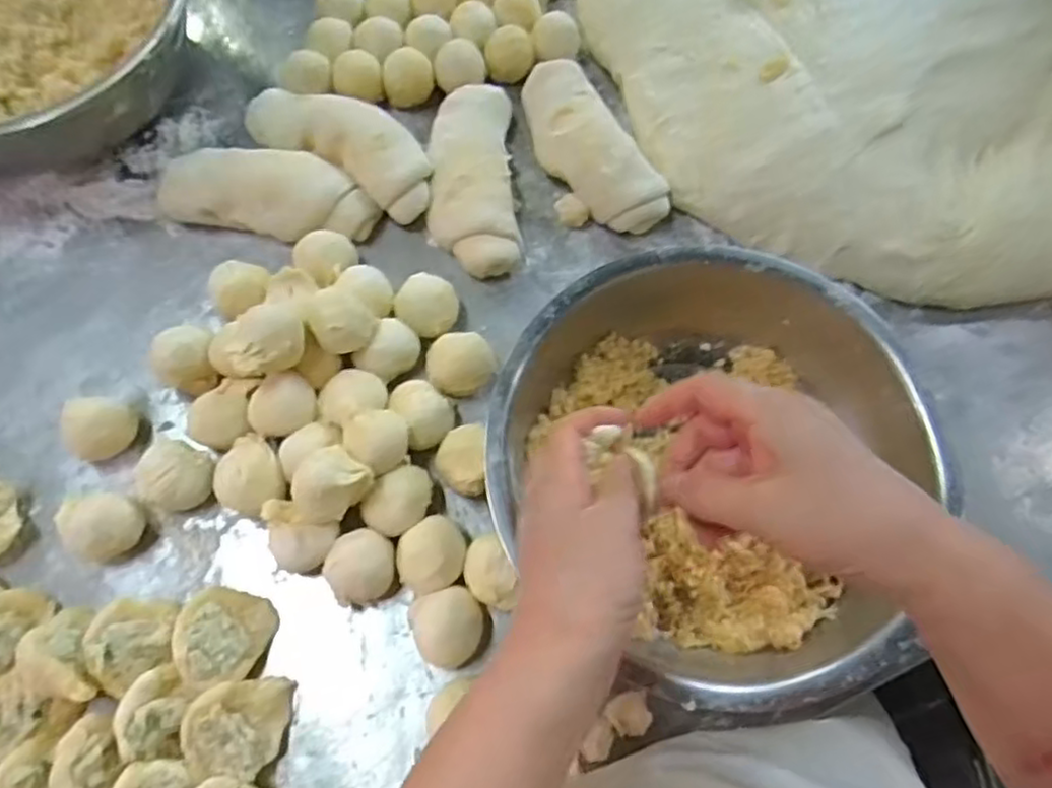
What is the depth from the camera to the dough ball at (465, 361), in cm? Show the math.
Edges: (425, 365), (496, 365)
True span across the view ≈ 5.2 cm
Span in the image = 496 - 425 = 71 px
Focal length ≈ 680 px
Distance = focal length × true span / span in the image = 680 × 5.2 / 71 = 49.8 cm
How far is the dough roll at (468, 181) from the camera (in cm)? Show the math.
Edges: (464, 85), (478, 279)
True span across the view ≈ 15.5 cm
Span in the image = √((478 - 464)² + (279 - 85)²) = 195 px
Distance = focal length × true span / span in the image = 680 × 15.5 / 195 = 54.1 cm
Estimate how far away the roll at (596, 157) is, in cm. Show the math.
Edges: (530, 73), (648, 230)
True span across the view ≈ 16.0 cm
Span in the image = √((648 - 530)² + (230 - 73)²) = 196 px
Distance = focal length × true span / span in the image = 680 × 16.0 / 196 = 55.5 cm
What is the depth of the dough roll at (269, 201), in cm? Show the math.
Edges: (157, 194), (382, 211)
True span across the view ≈ 17.5 cm
Span in the image = √((382 - 157)² + (211 - 194)²) = 226 px
Distance = focal length × true span / span in the image = 680 × 17.5 / 226 = 52.7 cm
